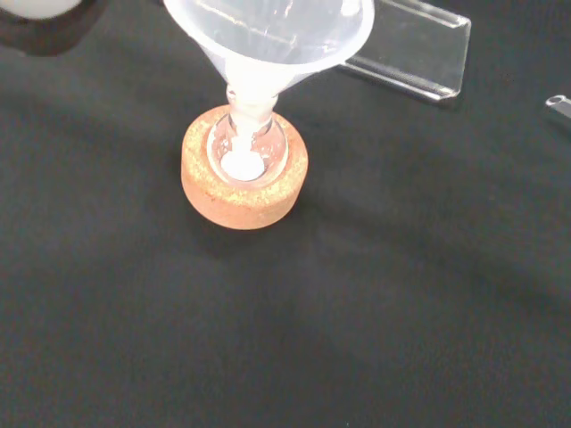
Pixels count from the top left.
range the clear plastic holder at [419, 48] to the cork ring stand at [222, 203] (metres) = 0.242
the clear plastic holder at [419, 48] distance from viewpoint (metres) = 0.460
